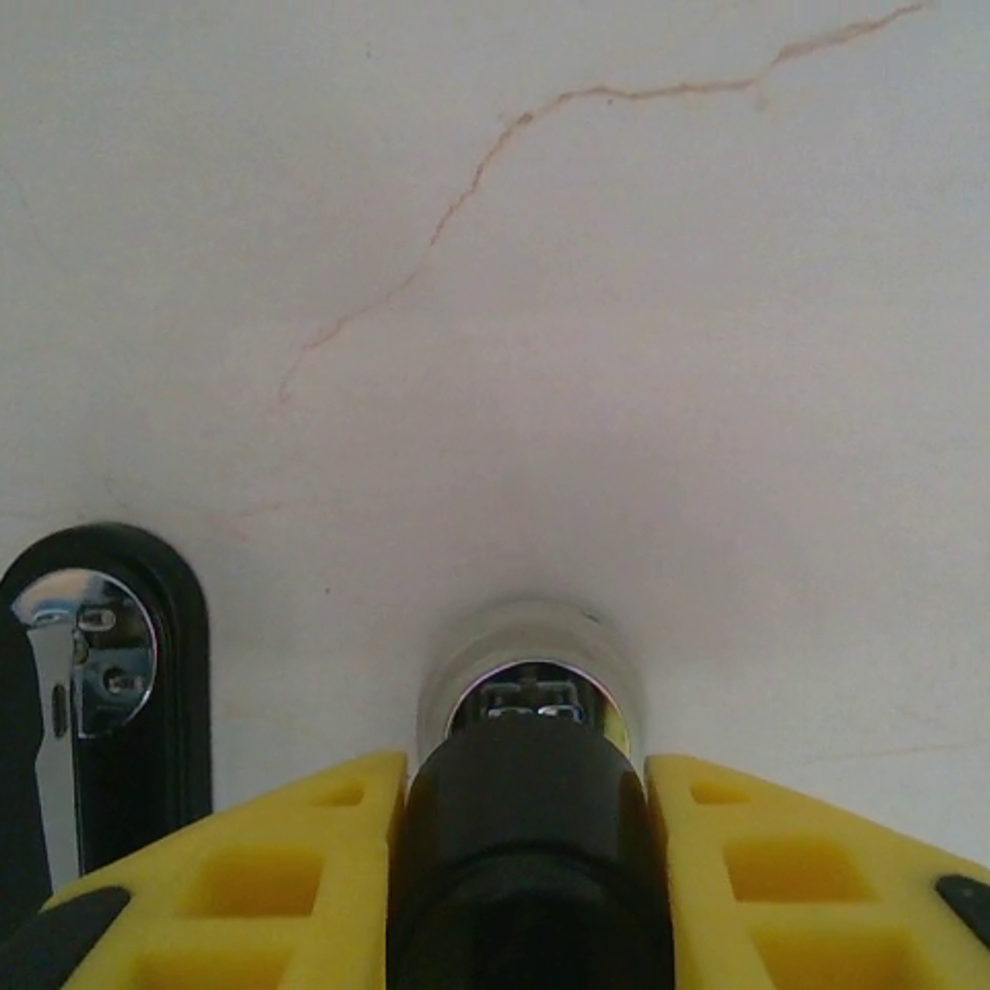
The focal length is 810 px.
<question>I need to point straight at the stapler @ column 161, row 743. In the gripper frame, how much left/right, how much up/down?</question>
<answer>left by 6.1 cm, down by 2.4 cm</answer>
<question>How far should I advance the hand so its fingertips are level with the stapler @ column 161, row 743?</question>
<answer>about 3.3 cm</answer>
